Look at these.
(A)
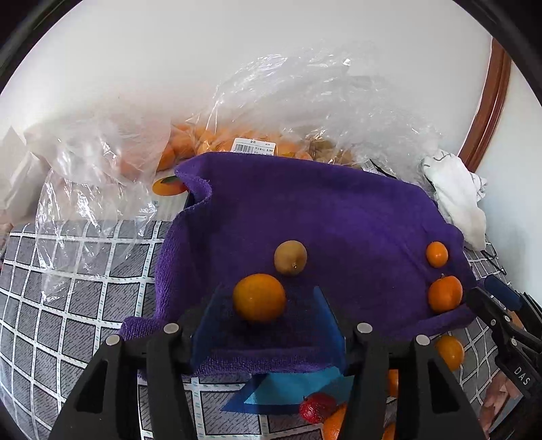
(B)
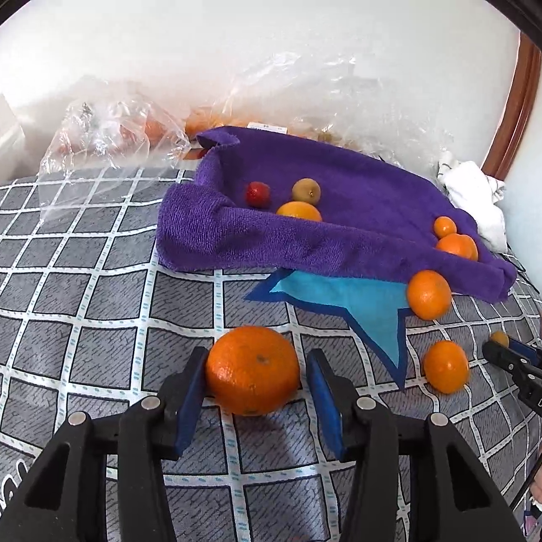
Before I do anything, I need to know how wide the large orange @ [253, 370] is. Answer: The large orange @ [253, 370] is approximately 1.6 inches in width.
